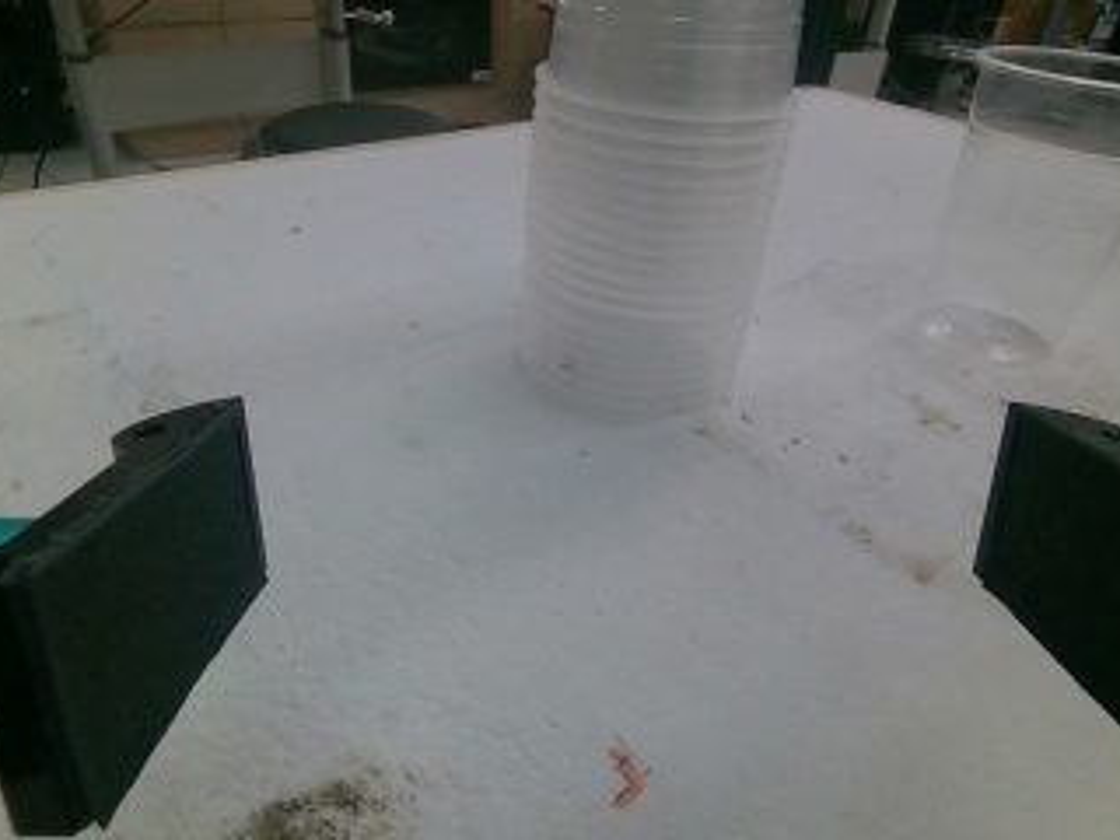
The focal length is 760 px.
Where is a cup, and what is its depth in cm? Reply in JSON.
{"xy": [1086, 117], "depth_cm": 22.9}
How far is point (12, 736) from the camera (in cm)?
6.0
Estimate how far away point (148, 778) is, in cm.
13.0
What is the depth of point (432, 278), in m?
0.297
